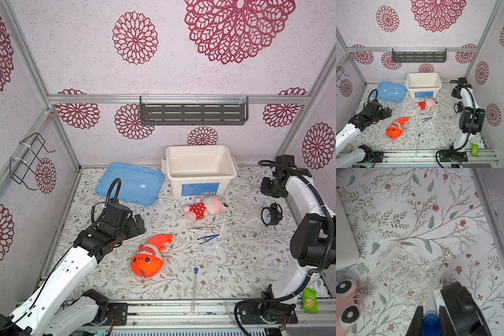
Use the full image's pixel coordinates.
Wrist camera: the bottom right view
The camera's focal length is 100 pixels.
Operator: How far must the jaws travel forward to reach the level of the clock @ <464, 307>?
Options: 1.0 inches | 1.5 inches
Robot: 1.5 inches
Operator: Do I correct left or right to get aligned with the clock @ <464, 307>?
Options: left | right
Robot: right
